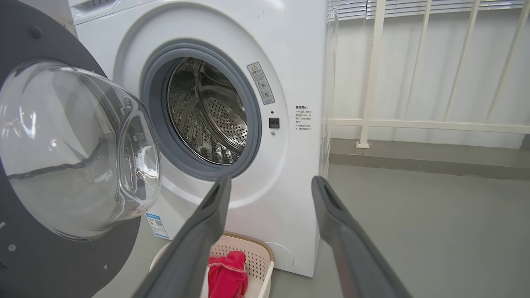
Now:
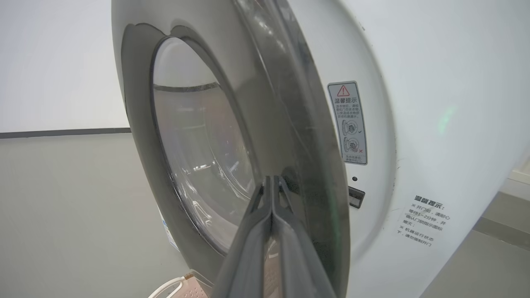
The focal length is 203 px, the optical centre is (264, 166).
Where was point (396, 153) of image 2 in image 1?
[282, 88]
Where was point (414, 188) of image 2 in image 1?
[293, 102]
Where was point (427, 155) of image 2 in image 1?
[294, 84]
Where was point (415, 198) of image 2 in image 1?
[296, 107]
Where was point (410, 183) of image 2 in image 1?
[291, 101]
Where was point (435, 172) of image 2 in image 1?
[299, 91]
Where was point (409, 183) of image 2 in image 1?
[291, 102]
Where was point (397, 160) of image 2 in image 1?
[283, 91]
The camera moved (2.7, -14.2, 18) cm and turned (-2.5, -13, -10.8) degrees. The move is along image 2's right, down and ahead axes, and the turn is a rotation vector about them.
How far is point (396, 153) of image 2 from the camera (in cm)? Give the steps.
Same point in image 1: (282, 88)
Lens distortion: small
With the camera's turn undone = (282, 88) rotated by (2.5, 13, 10.8) degrees = (347, 83)
Disparity in y = 83 - 153 = -70 px
Pixels from centre = 83 - 166 = -83 px
Depth = (focal length * move down - pixels from centre * move ahead) / disparity = (203 * (-14.2) - (-83) * 18) / (-70) = (-2882.6 - (-1494)) / (-70) = -1388.6 / (-70) = 19.8 cm
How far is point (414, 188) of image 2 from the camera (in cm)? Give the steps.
Same point in image 1: (293, 102)
Lens distortion: small
With the camera's turn undone = (293, 102) rotated by (2.5, 13, 10.8) degrees = (357, 99)
Disparity in y = 99 - 188 = -89 px
Pixels from centre = 99 - 166 = -67 px
Depth = (focal length * move down - pixels from centre * move ahead) / disparity = (203 * (-14.2) - (-67) * 18) / (-89) = (-2882.6 - (-1206)) / (-89) = -1676.6 / (-89) = 18.8 cm
